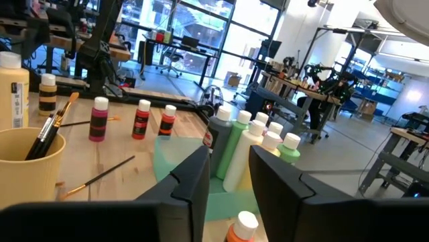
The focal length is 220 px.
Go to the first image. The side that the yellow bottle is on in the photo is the left.
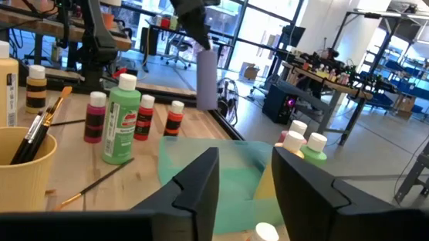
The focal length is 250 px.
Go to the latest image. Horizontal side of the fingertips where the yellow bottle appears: right
